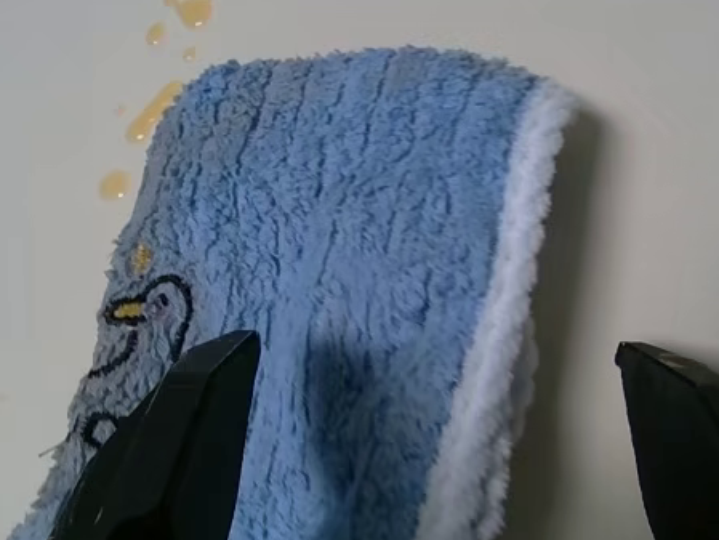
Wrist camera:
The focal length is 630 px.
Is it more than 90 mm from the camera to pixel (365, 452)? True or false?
true
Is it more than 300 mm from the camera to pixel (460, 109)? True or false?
false
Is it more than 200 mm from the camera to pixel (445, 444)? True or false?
false
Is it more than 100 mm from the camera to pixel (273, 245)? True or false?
true
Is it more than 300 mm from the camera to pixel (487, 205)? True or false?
false
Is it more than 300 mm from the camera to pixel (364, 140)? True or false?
false
